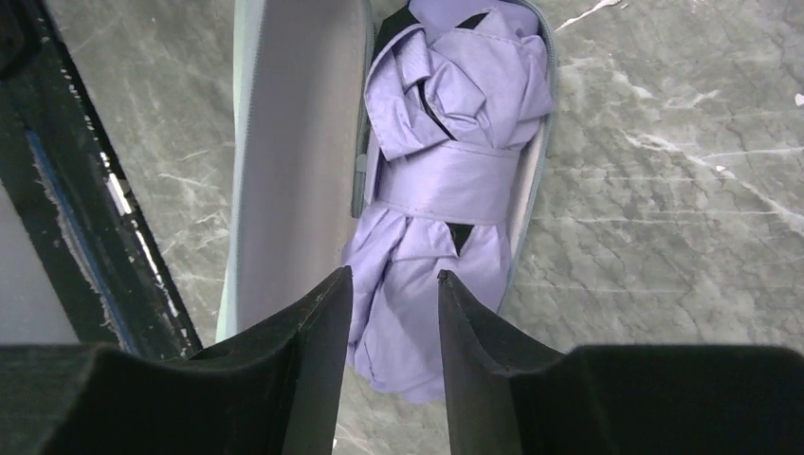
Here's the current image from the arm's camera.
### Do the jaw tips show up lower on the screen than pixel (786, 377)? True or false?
false

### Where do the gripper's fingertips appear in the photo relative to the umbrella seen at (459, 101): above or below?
below

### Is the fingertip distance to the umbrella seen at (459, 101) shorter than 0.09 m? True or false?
true

